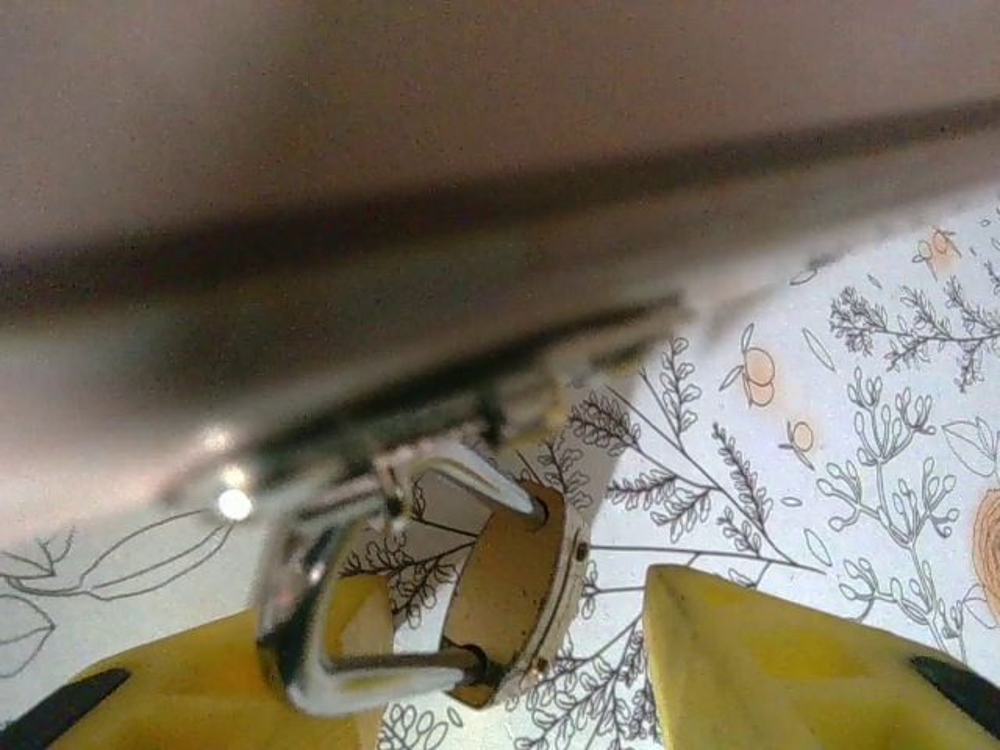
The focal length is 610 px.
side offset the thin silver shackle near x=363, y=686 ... 1.7 cm to the left.
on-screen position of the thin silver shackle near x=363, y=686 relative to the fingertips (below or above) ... Below.
